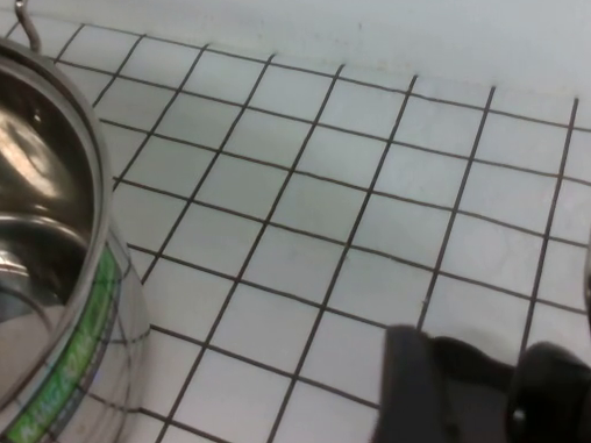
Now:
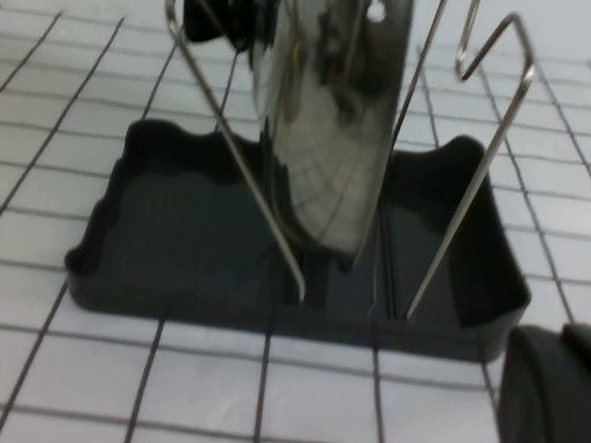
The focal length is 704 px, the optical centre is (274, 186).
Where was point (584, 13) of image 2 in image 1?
out of view
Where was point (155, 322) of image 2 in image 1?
out of view
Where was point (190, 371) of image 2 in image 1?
out of view
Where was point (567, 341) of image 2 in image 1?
on the gripper
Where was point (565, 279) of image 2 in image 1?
out of view
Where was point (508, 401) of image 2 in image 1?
on the gripper
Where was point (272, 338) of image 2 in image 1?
out of view
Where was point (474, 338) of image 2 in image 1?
out of view
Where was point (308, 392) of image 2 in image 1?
out of view
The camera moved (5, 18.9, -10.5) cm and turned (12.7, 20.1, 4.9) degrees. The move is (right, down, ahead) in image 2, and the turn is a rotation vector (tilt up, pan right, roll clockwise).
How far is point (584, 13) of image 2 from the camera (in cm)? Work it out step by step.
Same point in image 1: out of view, so can't triangulate
Depth by eye ~ 51.4 cm
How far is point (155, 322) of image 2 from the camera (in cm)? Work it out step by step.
Same point in image 1: out of view, so can't triangulate
Depth by eye ~ 31.2 cm
